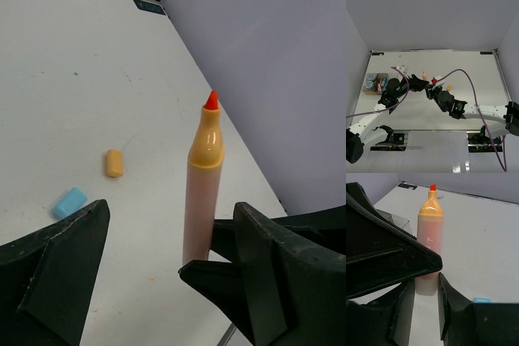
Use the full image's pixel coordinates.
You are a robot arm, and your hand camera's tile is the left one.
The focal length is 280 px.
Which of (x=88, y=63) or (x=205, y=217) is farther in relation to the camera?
(x=88, y=63)

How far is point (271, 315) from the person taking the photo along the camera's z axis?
8.5 centimetres

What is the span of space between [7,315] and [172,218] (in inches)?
15.97

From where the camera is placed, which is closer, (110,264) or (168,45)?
(110,264)

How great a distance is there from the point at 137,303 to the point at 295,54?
63.5 cm

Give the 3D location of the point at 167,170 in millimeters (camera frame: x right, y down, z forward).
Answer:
(-11, -4, 508)

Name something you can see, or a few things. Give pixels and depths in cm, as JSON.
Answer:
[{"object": "orange cap", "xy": [114, 162], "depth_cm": 41.9}]

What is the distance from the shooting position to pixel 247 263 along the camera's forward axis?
11.5cm

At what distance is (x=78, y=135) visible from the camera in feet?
1.375

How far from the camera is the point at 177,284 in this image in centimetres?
41.9

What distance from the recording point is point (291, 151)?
0.734 meters

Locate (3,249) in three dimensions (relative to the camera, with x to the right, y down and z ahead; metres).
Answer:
(-0.051, 0.023, 0.086)

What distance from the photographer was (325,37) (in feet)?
2.023

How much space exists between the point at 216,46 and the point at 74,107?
1.614 feet

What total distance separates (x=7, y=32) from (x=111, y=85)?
0.555 ft

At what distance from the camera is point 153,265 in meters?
0.407

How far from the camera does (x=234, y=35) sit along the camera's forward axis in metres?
0.732

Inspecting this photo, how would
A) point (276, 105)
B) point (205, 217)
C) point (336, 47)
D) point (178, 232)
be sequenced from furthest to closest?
point (276, 105) → point (336, 47) → point (178, 232) → point (205, 217)
